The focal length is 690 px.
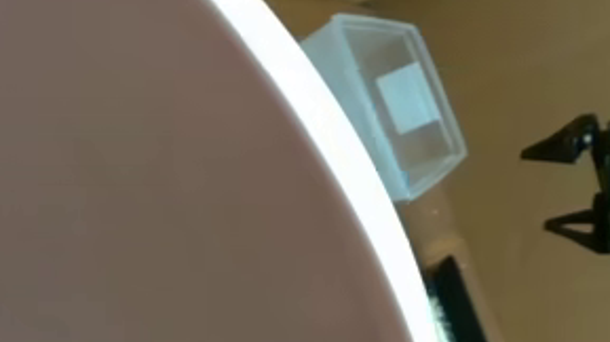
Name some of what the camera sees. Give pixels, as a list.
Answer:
- plate (45, 180)

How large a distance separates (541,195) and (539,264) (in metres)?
0.121

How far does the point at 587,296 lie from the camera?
1088 millimetres

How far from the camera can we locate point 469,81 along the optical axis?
112.4 cm

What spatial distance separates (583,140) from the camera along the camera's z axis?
662mm

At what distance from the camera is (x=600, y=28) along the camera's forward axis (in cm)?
102.1

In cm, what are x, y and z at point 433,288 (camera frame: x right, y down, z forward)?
(16.7, 15.2, 87.4)

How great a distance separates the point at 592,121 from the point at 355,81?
25.5 cm

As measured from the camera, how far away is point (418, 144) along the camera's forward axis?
91.3 cm

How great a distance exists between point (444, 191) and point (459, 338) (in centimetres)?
32.6

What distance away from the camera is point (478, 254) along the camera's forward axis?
3.805ft

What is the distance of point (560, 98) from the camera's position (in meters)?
1.065

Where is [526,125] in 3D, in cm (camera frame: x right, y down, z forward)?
(36.6, -7.6, 109.3)

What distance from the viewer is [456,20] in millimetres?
1114
